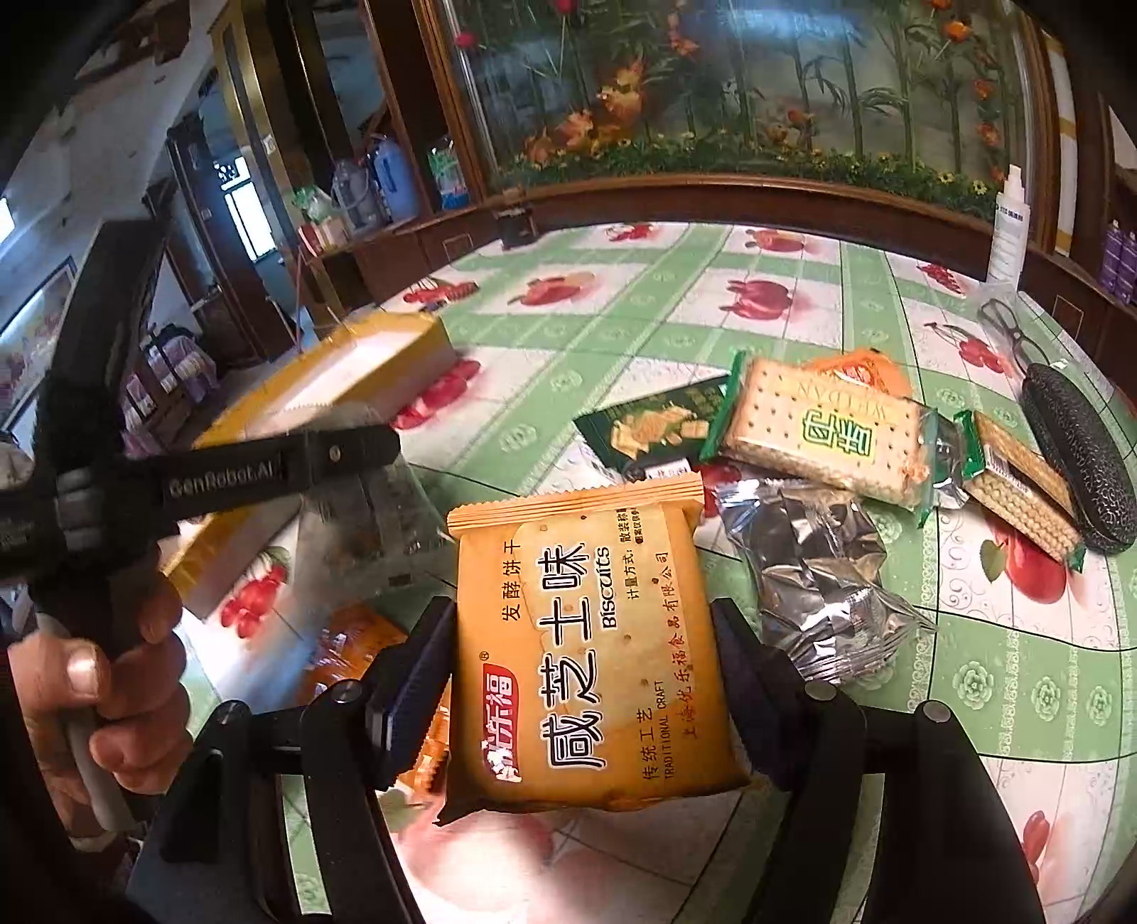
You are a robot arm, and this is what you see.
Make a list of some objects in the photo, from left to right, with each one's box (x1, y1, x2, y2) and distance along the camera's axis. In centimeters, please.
yellow cardboard box: [164, 311, 457, 620]; 28.0 cm
clear plastic bag: [293, 405, 456, 615]; 16.5 cm
blue plastic jug: [372, 137, 421, 222]; 120.0 cm
green cracker packet: [574, 377, 728, 480]; 19.7 cm
silver foil packet: [714, 478, 934, 683]; 14.1 cm
silver foil packet: [933, 414, 969, 510]; 15.4 cm

